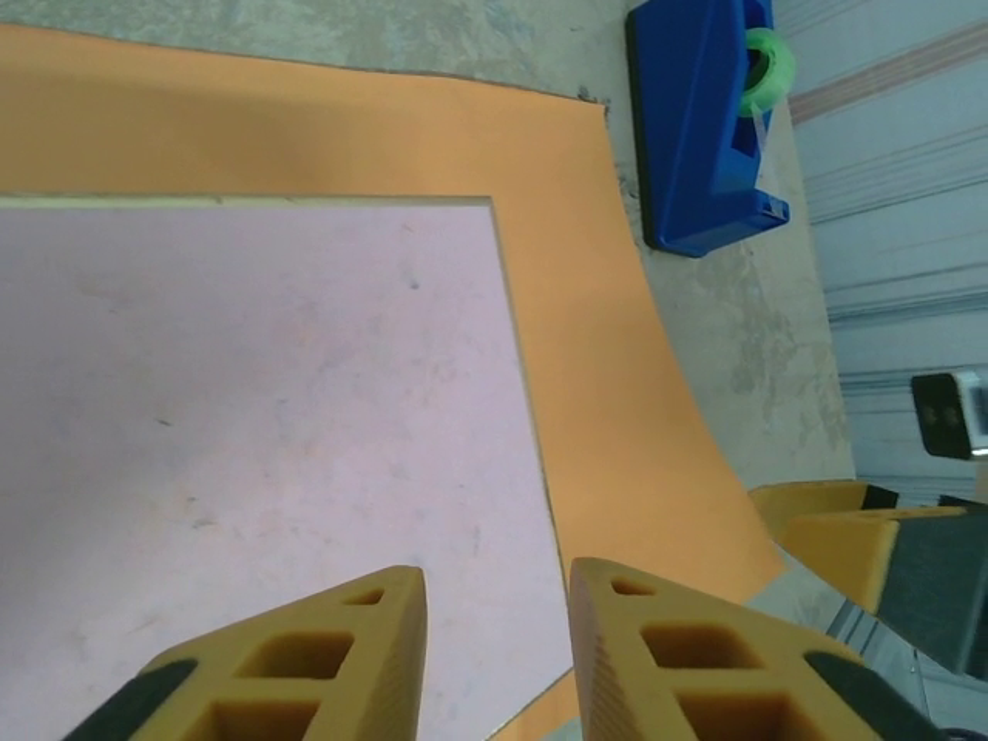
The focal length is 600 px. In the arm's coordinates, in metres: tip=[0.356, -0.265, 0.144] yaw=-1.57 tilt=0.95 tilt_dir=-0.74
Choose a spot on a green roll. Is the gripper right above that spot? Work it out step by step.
Green roll: at (774, 62)
Spot straight below the gripper: (320, 553)
Error right in the picture ~ 0.251 m
Error up in the picture ~ 0.248 m
Picture right, in the arm's axes = (cos(yaw), sin(yaw)) = (cos(-1.57), sin(-1.57)) = (0.001, -1.000)
Picture up, in the arm's axes = (-sin(yaw), cos(yaw)) = (1.000, 0.001)
Move = error right * picture right + error up * picture up = 0.251 * (0.001, -1.000) + 0.248 * (1.000, 0.001) = (0.248, -0.251) m
Goal = tip + move = (0.356, -0.265) + (0.248, -0.251) = (0.604, -0.516) m
Distance to move = sqrt(0.248**2 + (-0.251)**2) = 0.353 m
Lined up (within 0.02 m)? 0.353 >= 0.02, so no
